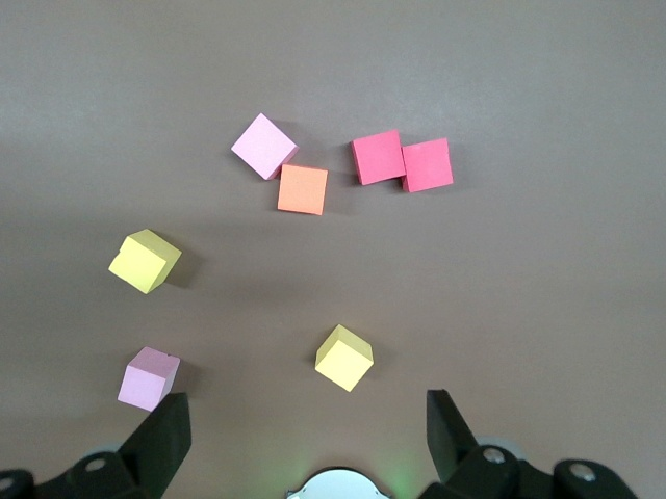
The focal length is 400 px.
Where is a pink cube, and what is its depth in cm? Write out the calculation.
Location: (378, 153)
Opposite edges: (356, 162), (400, 152)
Size in pixels = sqrt((400 - 356)^2 + (162 - 152)^2) = 45 px
Real size: about 5.8 cm
Depth = focal length * real size / size in pixels = 400 * 5.8 / 45 = 51.6 cm
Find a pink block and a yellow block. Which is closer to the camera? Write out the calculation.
Pink block: at (264, 148), depth: about 51.2 cm
Yellow block: at (346, 353), depth: about 58.2 cm
Comparison: 51.2 < 58.2
Answer: pink block
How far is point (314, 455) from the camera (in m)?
0.688
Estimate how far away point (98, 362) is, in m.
0.652
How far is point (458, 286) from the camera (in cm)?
61.6
